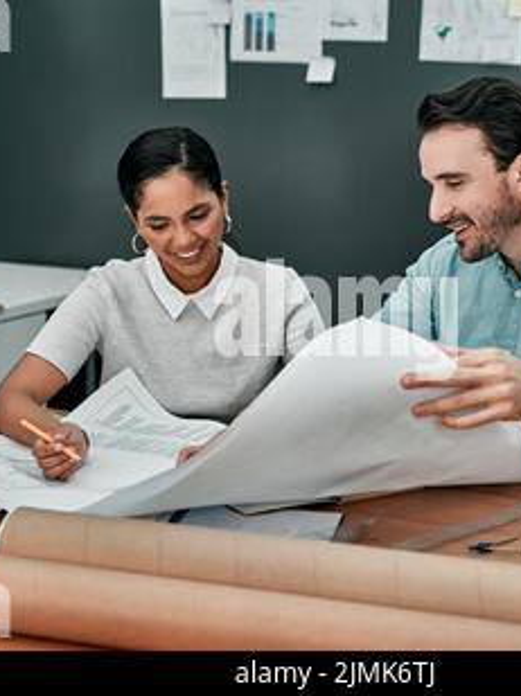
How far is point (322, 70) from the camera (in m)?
2.811
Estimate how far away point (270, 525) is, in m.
1.319
